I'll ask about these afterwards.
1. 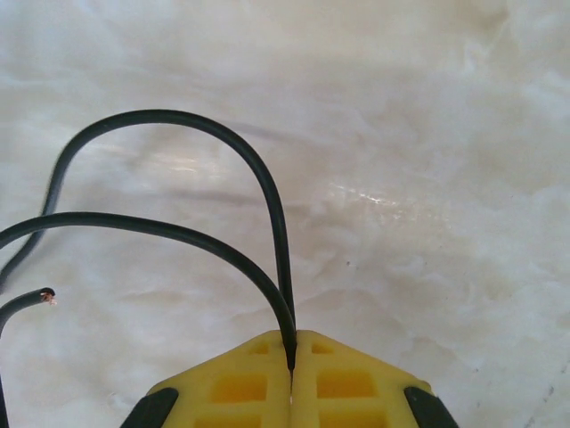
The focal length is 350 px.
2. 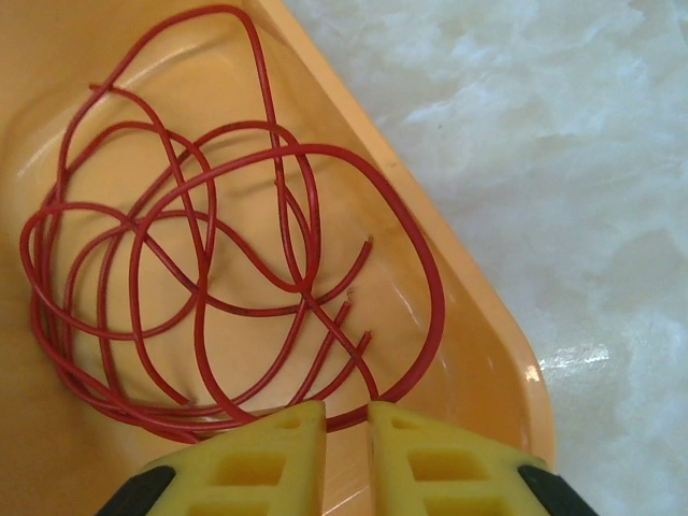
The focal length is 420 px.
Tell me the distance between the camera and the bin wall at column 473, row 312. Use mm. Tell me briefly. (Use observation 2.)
Estimated at 106mm.
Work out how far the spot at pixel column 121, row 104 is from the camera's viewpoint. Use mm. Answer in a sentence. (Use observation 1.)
The spot at pixel column 121, row 104 sits about 119mm away.
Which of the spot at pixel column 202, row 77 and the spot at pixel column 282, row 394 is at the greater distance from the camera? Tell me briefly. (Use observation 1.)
The spot at pixel column 202, row 77, by depth.
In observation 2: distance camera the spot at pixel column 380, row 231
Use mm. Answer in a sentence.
It's about 164mm away.
